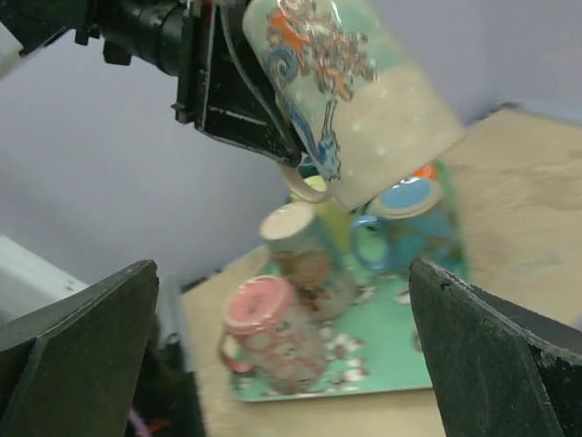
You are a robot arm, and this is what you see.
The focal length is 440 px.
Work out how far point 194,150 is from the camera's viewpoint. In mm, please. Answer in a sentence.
The depth of point 194,150 is 750 millimetres.
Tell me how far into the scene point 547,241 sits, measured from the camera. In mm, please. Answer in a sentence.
The camera sees point 547,241 at a depth of 535 millimetres.
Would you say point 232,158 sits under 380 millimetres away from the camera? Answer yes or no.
no
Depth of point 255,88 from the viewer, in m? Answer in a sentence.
In camera coordinates, point 255,88 has a depth of 0.302 metres.
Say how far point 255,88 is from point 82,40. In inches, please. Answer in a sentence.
A string stretched from point 255,88 to point 82,40 would measure 6.0 inches.
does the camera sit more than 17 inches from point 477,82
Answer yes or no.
yes
